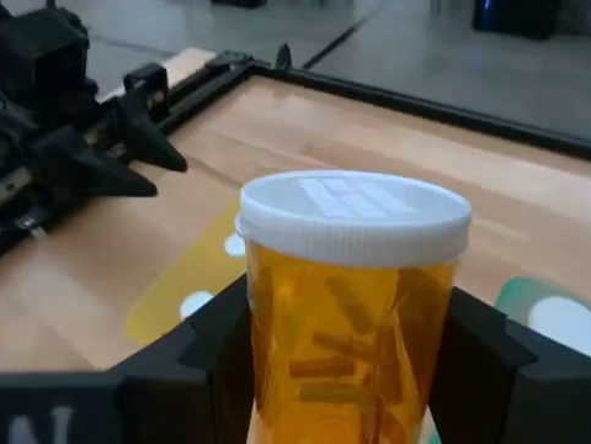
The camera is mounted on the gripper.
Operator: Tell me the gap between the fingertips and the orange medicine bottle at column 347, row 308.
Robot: 3.2 centimetres
